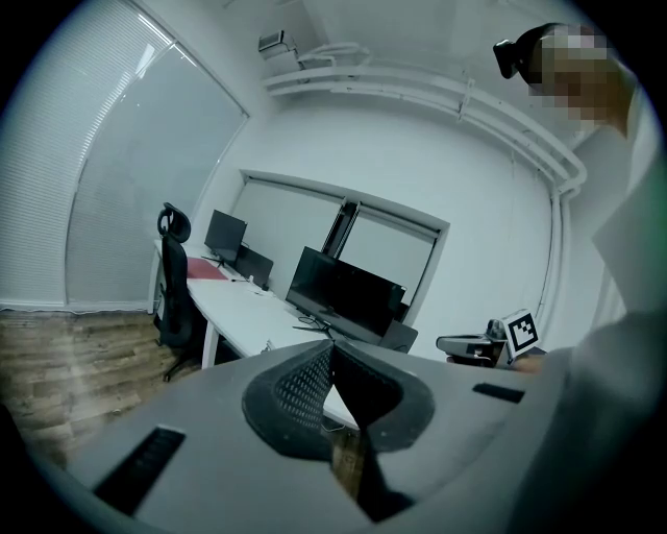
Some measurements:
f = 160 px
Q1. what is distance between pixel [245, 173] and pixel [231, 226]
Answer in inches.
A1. roughly 37.5 in

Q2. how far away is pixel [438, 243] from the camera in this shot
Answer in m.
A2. roughly 1.080 m

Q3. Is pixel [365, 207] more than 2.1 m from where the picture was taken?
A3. no

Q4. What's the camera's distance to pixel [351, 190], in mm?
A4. roughly 1176 mm

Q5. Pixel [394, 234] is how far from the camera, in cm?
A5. roughly 123.9 cm

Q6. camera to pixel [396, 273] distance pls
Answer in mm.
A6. roughly 1205 mm

